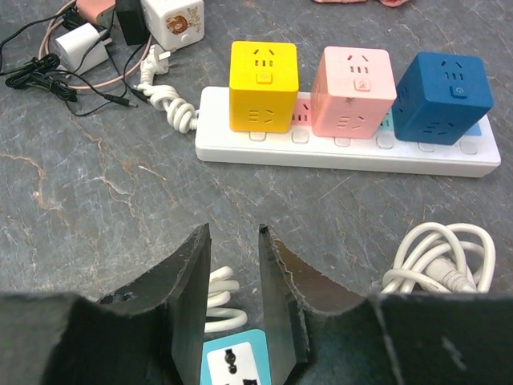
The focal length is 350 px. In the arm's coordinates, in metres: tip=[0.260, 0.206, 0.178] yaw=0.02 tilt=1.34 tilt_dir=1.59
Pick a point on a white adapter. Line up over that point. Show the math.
White adapter: pixel (175, 18)
Spot straight below the gripper: (229, 290)
Error right in the picture ≈ -0.065 m
Error up in the picture ≈ 0.295 m
Picture right, in the arm's axes = (cos(yaw), sin(yaw)) = (cos(0.02), sin(0.02)) = (1.000, 0.020)
Picture up, in the arm's axes = (-sin(yaw), cos(yaw)) = (-0.020, 1.000)
Move = error right * picture right + error up * picture up = -0.065 * (1.000, 0.020) + 0.295 * (-0.020, 1.000) = (-0.071, 0.294) m
Goal = tip + move = (0.260, 0.206) + (-0.071, 0.294) = (0.189, 0.500) m
Length of the move = sqrt((-0.071)^2 + 0.294^2) = 0.302 m
Lined up before the move (within 0.02 m)? 0.302 >= 0.02, so no
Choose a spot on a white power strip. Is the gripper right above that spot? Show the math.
White power strip: pixel (382, 154)
Spot straight below the gripper: (229, 290)
Error right in the picture ≈ 0.147 m
Error up in the picture ≈ 0.130 m
Picture right, in the arm's axes = (cos(yaw), sin(yaw)) = (cos(0.02), sin(0.02)) = (1.000, 0.020)
Picture up, in the arm's axes = (-sin(yaw), cos(yaw)) = (-0.020, 1.000)
Move = error right * picture right + error up * picture up = 0.147 * (1.000, 0.020) + 0.130 * (-0.020, 1.000) = (0.144, 0.133) m
Goal = tip + move = (0.260, 0.206) + (0.144, 0.133) = (0.404, 0.339) m
Length of the move = sqrt(0.144^2 + 0.133^2) = 0.196 m
Lined up (within 0.02 m)? 0.196 >= 0.02, so no
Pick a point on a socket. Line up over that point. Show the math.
Socket: pixel (353, 84)
Spot straight below the gripper: (229, 290)
Error right in the picture ≈ 0.103 m
Error up in the picture ≈ 0.162 m
Picture right, in the arm's axes = (cos(yaw), sin(yaw)) = (cos(0.02), sin(0.02)) = (1.000, 0.020)
Picture up, in the arm's axes = (-sin(yaw), cos(yaw)) = (-0.020, 1.000)
Move = error right * picture right + error up * picture up = 0.103 * (1.000, 0.020) + 0.162 * (-0.020, 1.000) = (0.100, 0.164) m
Goal = tip + move = (0.260, 0.206) + (0.100, 0.164) = (0.360, 0.370) m
Length of the move = sqrt(0.100^2 + 0.164^2) = 0.192 m
Lined up before the move (within 0.02 m)? 0.192 >= 0.02, so no
